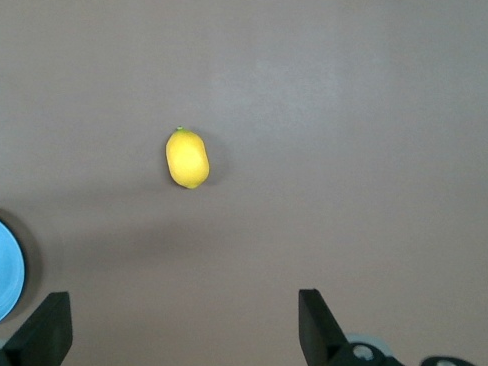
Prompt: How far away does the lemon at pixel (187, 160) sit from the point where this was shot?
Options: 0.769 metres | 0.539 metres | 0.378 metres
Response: 0.539 metres

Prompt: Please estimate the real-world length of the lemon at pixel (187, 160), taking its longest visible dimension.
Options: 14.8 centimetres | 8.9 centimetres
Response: 8.9 centimetres

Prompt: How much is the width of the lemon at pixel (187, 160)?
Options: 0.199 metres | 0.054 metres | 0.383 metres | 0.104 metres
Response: 0.054 metres

